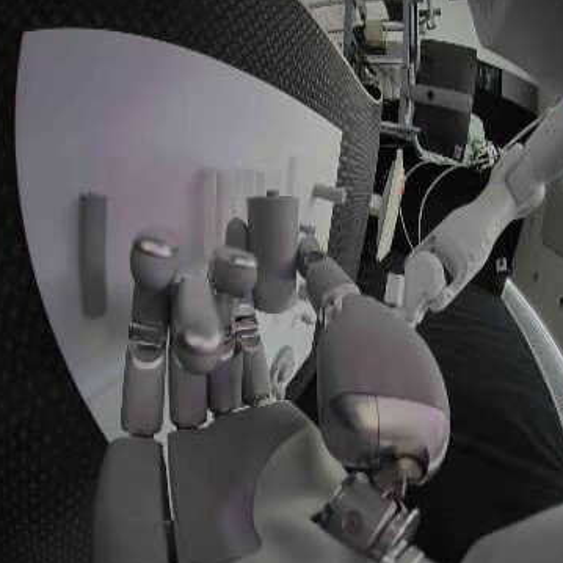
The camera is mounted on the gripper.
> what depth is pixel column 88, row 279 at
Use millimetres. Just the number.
87
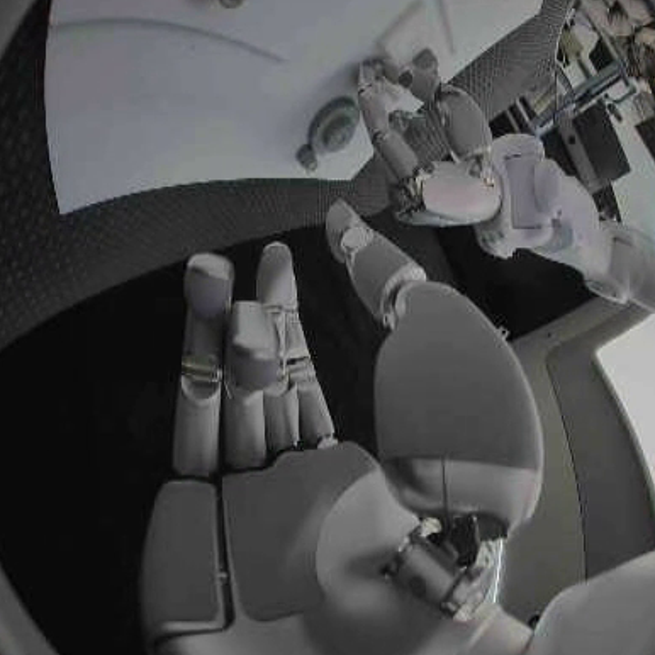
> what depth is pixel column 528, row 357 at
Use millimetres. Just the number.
1980
